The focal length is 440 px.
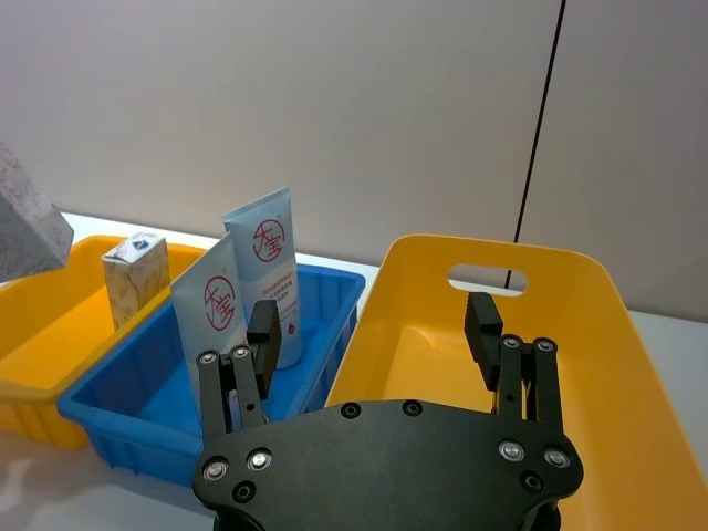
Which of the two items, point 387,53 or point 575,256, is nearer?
point 575,256

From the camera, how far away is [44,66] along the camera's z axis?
602 millimetres

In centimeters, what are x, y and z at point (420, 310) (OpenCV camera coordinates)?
(6.9, 5.0, 46.0)

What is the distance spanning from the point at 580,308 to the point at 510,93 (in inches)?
8.71

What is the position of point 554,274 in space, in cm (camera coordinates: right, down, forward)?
(18.0, 1.0, 39.1)

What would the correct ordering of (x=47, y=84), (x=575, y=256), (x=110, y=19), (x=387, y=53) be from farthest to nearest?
(x=47, y=84)
(x=110, y=19)
(x=387, y=53)
(x=575, y=256)

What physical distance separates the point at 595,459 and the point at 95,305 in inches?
21.14

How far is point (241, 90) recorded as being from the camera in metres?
0.529

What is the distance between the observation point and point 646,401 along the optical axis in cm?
26.9

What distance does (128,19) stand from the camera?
52.5 cm

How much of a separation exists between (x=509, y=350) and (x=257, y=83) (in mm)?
473

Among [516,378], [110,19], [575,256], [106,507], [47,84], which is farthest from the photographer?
[47,84]

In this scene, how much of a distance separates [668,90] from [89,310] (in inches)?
25.57

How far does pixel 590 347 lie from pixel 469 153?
9.39 inches

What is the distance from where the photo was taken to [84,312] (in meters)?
0.506

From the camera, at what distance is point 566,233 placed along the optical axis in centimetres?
49.7

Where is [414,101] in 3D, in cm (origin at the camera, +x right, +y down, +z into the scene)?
(6.3, -17.6, 47.0)

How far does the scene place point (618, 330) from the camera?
0.314m

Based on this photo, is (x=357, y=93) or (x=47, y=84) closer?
(x=357, y=93)

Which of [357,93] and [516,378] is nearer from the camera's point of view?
[516,378]

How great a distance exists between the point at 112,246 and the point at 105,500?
30.9 centimetres

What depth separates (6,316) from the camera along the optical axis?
43.6cm

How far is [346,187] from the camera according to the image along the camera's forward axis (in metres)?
0.556
